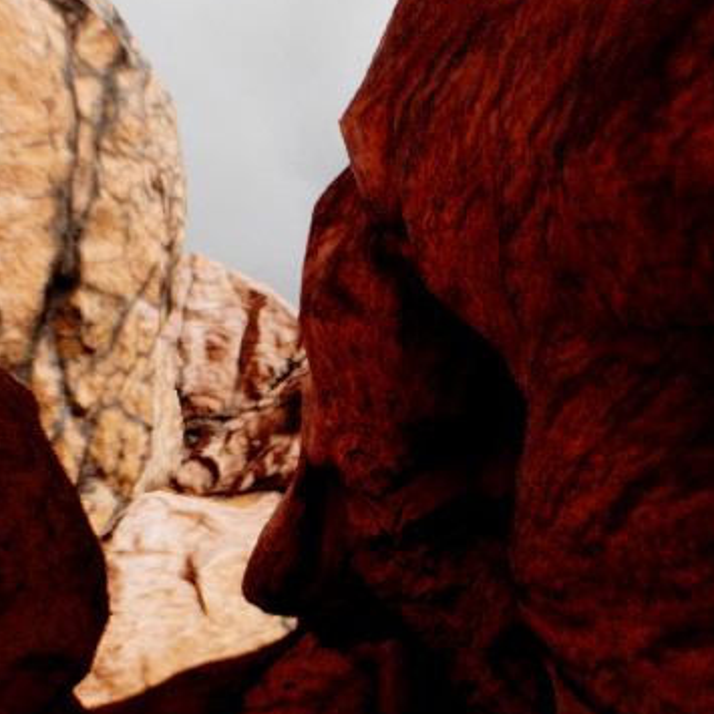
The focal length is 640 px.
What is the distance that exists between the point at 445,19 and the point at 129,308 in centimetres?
1993

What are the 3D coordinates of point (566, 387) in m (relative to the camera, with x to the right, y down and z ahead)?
(1.04, 0.16, 3.08)

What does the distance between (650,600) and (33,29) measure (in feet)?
70.8

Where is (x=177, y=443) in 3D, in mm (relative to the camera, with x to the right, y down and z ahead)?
(-9502, 4933, 35987)

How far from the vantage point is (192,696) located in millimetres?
17778

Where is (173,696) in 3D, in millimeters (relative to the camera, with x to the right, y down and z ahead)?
(-5106, 9591, 17568)

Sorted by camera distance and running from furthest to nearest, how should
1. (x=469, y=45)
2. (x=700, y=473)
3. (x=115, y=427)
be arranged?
(x=115, y=427), (x=469, y=45), (x=700, y=473)

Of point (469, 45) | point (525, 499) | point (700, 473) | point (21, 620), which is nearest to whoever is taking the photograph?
point (700, 473)

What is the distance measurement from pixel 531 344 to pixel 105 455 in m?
20.4

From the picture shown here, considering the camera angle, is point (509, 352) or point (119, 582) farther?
point (119, 582)

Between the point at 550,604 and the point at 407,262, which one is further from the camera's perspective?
the point at 407,262

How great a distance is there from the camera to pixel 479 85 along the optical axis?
361cm

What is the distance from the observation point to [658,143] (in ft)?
7.04

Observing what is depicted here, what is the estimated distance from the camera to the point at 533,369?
369cm

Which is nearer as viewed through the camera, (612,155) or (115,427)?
(612,155)

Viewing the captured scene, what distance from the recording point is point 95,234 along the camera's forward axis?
21.2 meters

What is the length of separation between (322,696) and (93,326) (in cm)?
1311

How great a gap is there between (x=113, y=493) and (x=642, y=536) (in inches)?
855

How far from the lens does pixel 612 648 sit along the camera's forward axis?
2.77 metres

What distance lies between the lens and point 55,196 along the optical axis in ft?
65.3

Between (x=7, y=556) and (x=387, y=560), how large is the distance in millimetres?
5500

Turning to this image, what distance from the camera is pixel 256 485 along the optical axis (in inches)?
996

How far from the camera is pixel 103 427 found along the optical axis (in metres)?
21.6
